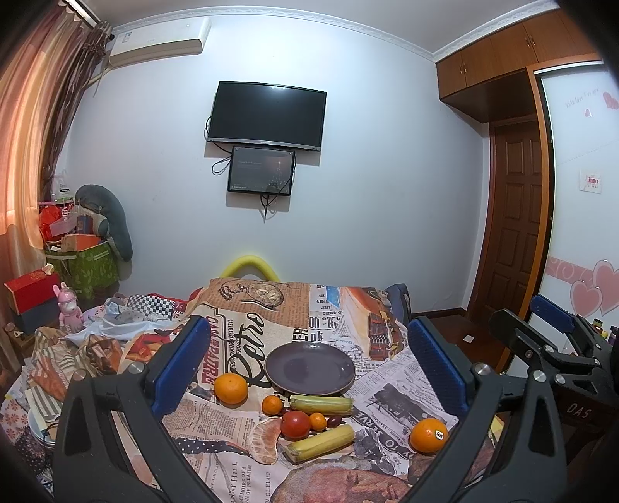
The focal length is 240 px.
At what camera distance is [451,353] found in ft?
0.264

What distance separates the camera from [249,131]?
1316mm

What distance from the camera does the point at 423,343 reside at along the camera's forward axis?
0.325 ft

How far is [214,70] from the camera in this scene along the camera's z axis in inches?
48.14

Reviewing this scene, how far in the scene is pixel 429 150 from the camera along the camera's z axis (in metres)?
1.678

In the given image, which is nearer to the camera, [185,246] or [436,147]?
[185,246]

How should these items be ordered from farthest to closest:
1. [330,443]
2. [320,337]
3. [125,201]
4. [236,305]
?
1. [125,201]
2. [236,305]
3. [320,337]
4. [330,443]

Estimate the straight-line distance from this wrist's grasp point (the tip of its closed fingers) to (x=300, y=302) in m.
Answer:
0.691

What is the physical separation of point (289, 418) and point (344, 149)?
1.584 meters

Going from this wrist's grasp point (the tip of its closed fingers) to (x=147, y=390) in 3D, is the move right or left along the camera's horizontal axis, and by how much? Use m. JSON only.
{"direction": "left", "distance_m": 0.059}

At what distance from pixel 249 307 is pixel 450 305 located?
215.5cm

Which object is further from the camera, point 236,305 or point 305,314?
point 305,314

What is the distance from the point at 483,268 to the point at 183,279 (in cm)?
259.4

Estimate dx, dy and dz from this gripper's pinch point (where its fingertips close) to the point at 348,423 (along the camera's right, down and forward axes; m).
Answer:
(0.066, 0.269, 0.199)

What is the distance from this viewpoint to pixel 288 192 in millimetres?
1445

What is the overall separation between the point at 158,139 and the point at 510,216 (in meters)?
2.883

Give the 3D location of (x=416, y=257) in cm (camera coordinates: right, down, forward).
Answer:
(88.5, 7.1, 184.2)

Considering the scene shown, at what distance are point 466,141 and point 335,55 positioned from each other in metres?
1.436

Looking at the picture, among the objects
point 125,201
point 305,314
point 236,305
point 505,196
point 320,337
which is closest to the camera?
point 320,337

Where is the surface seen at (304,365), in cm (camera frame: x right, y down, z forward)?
(-1.4, 25.9, 48.7)

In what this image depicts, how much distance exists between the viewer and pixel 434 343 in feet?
0.296

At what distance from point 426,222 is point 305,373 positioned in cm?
172.6

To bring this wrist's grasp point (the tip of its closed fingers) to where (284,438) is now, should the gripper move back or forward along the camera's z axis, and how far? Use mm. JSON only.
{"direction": "forward", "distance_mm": 158}

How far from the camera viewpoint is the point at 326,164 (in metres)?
1.533

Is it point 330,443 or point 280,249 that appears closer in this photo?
point 330,443

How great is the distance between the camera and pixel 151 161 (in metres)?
1.264

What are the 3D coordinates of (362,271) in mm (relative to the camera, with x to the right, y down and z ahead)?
(391, 162, 1749)
